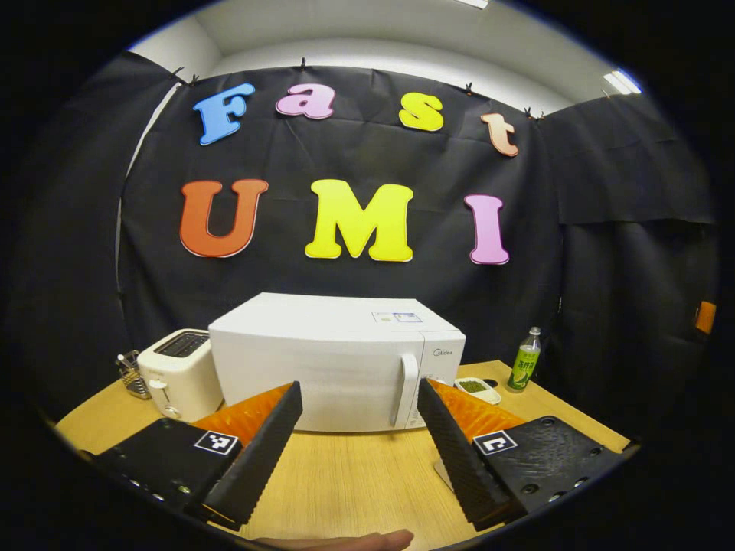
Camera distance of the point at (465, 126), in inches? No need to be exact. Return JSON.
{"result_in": 31}
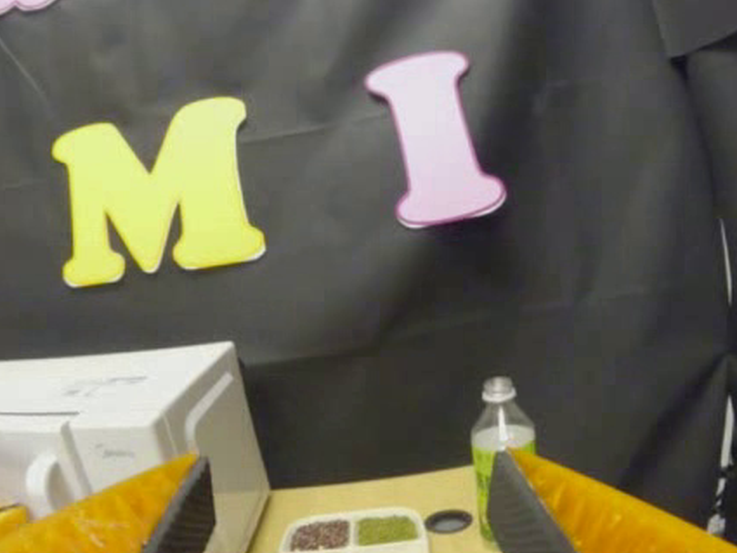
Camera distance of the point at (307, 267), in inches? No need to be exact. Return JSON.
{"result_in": 33}
